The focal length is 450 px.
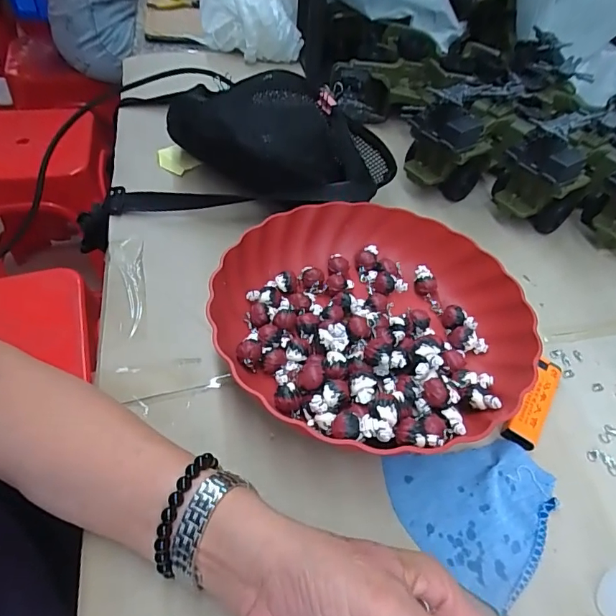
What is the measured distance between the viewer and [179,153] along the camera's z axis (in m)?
0.513

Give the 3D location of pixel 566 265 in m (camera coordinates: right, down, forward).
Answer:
(0.278, -0.046, 0.486)

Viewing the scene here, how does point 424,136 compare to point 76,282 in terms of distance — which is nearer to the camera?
point 424,136

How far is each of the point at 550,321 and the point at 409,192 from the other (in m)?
0.205

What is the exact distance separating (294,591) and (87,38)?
1.205 meters

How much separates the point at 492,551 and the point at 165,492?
7.90 inches

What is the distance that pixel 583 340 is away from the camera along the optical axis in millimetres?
404

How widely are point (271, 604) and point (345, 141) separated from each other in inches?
15.41

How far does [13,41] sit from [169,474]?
4.835ft

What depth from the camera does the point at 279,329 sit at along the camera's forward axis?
0.359 m

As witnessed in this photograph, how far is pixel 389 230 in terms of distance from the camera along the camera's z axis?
43.3cm

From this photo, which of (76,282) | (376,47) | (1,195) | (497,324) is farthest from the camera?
(1,195)

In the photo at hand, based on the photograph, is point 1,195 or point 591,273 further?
point 1,195

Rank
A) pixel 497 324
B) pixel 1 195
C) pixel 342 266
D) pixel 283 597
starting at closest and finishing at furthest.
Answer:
pixel 283 597, pixel 497 324, pixel 342 266, pixel 1 195

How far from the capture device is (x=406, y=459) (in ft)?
1.030

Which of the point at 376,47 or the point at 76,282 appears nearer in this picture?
the point at 376,47

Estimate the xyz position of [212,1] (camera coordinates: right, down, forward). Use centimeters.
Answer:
(-14.0, -45.3, 66.7)

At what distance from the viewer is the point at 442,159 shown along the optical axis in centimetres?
49.3

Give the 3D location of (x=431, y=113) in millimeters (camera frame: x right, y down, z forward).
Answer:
(130, -204, 474)

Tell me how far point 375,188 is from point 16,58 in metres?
1.284

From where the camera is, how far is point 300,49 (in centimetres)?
71.8

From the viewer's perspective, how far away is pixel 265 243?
1.305 ft

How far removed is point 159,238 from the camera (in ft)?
1.481
